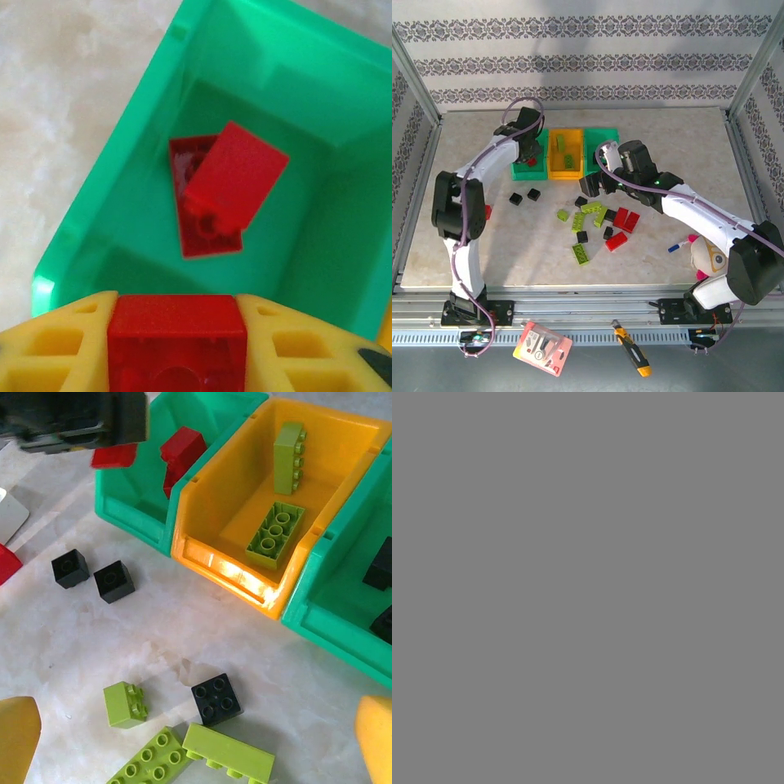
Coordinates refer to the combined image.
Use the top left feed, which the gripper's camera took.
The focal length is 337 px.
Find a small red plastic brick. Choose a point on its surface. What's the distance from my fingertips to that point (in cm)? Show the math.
Where the fingertips would meet: pixel (177, 312), depth: about 9.4 cm
Small red plastic brick: pixel (178, 328), depth: about 6.8 cm
Ahead = object depth - fingertip depth = 6.8 - 9.4 = -2.6 cm
Right of the fingertips: about 0.0 cm
Down from the fingertips: about -0.6 cm
Straight-line distance = sqrt(ahead^2 + right^2 + down^2) = sqrt((-2.6)^2 + 0.0^2 + (-0.6)^2) = 2.7 cm
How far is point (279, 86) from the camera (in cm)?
17.5
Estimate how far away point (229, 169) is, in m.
0.146
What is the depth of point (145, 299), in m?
0.079
